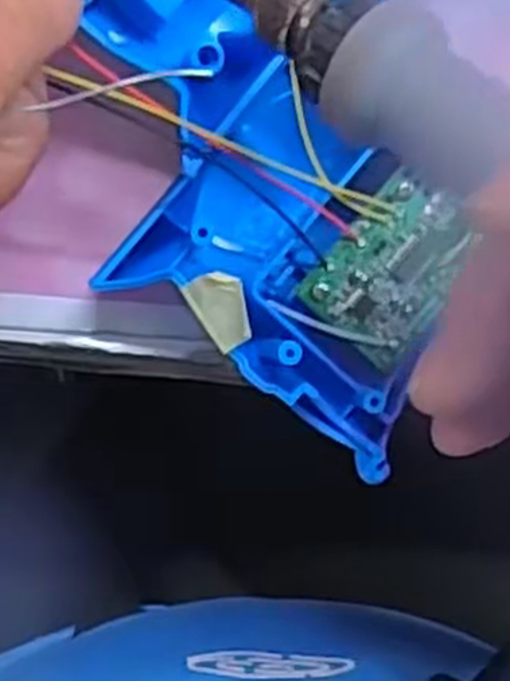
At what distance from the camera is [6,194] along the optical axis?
0.205 m

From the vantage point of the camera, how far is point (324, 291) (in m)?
0.241

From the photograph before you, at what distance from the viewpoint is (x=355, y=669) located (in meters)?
0.294

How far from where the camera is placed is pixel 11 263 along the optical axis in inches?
9.84

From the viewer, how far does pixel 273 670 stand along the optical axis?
29.4cm

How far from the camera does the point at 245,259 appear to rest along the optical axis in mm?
237
